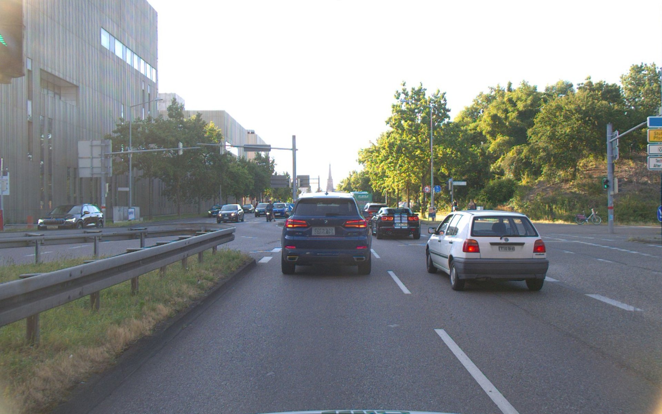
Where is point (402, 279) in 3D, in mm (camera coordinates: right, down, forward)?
(1389, 1520, 11698)

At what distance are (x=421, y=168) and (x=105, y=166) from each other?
2787 centimetres

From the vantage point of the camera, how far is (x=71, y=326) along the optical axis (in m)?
5.96

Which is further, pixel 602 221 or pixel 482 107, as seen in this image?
pixel 482 107

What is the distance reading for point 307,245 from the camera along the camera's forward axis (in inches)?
439

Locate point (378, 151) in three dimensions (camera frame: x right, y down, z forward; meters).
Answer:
(4.74, -5.51, 62.45)

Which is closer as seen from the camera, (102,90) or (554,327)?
(554,327)

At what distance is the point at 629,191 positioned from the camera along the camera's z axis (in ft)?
151

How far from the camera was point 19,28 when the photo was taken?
4.37 meters

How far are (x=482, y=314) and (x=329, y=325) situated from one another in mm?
2378

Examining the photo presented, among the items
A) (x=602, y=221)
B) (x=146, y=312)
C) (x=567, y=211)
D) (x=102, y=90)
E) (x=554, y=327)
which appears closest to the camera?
(x=146, y=312)

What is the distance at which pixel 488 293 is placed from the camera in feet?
32.7

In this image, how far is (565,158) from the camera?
48124 mm

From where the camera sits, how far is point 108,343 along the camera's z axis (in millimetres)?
5425

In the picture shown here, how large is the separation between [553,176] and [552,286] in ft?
141

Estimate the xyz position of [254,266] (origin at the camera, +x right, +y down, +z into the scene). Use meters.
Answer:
(-1.98, 1.45, 13.39)

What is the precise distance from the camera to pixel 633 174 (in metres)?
48.2

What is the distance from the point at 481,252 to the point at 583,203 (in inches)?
1560

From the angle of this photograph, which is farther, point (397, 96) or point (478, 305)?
point (397, 96)

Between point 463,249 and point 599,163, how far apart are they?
43.4m

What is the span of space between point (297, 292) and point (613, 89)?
6220 centimetres

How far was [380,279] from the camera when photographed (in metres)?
11.7

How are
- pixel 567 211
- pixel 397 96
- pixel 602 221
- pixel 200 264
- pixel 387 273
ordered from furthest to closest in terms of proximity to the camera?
pixel 397 96, pixel 567 211, pixel 602 221, pixel 387 273, pixel 200 264
